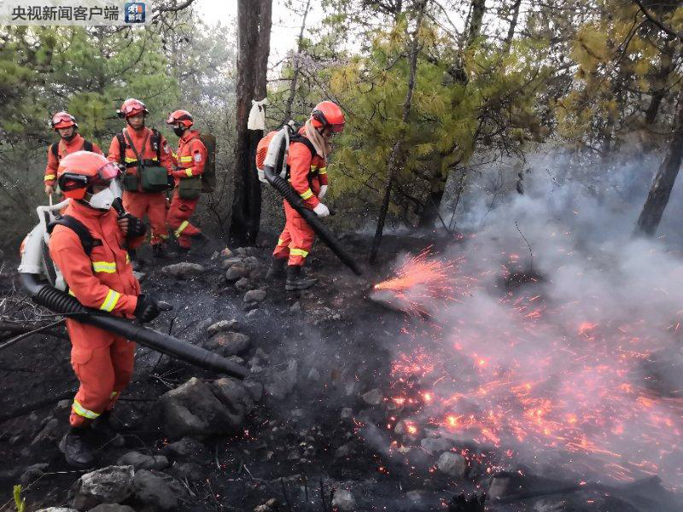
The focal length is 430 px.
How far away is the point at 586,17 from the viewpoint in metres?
7.17

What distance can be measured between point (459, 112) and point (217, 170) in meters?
6.32

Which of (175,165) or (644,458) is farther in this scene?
(175,165)

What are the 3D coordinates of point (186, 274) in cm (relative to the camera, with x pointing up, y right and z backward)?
(-28, -236, -650)

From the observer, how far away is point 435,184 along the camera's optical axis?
6.79 m

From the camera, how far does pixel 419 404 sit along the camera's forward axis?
4.29 m

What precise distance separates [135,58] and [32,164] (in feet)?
9.86

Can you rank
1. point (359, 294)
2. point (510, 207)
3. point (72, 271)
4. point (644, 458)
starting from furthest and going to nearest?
point (510, 207)
point (359, 294)
point (644, 458)
point (72, 271)

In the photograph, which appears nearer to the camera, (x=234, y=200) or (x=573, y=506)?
(x=573, y=506)

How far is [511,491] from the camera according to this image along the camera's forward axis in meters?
3.36

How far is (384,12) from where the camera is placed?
6.59m

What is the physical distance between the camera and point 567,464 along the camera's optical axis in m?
3.64

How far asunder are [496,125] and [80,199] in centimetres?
595

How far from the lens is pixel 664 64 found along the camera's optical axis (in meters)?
6.95

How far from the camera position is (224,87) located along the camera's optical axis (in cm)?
3033

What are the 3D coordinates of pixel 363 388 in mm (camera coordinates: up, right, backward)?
(-1408, 231, -4516)

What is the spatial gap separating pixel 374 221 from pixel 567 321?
184 inches

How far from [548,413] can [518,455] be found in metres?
0.69

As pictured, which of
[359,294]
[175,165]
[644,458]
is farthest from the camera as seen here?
[175,165]

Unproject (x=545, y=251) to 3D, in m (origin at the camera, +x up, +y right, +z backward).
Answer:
(0.08, 3.45, -7.22)

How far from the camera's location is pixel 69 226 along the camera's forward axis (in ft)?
10.0

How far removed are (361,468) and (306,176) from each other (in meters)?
3.34
